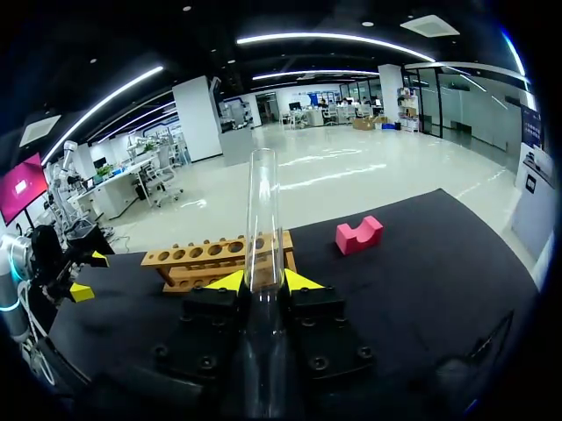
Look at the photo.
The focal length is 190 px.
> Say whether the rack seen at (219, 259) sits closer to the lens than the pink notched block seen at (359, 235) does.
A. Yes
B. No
A.
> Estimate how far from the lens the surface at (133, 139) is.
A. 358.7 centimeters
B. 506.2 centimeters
A.
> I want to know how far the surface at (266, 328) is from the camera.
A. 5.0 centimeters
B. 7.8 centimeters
B.
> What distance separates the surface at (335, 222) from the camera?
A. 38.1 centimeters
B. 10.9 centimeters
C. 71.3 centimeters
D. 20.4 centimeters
A.
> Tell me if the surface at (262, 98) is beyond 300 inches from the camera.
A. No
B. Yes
A.
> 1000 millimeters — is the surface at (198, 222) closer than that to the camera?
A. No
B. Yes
A.
